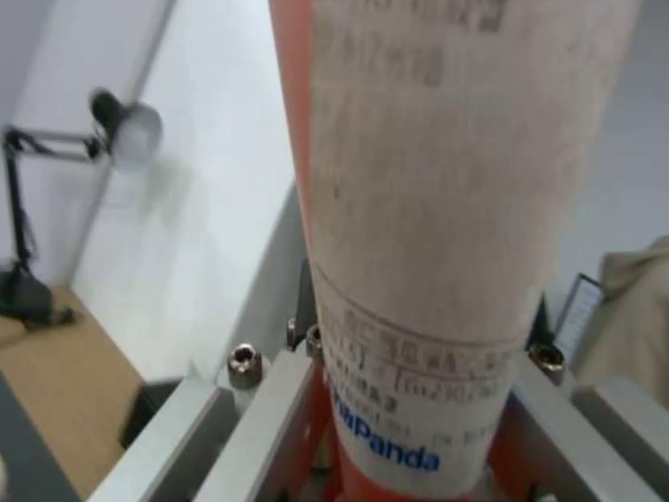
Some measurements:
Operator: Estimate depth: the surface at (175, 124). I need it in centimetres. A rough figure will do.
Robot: 93 centimetres.
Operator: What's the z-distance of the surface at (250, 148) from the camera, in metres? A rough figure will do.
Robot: 0.83 metres.
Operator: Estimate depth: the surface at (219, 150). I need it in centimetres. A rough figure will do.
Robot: 87 centimetres.
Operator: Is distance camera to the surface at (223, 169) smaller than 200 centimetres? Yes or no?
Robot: Yes.
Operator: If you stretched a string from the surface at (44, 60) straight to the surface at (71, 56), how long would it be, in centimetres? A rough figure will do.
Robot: 12 centimetres.
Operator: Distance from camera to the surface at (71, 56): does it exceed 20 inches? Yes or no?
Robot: Yes.
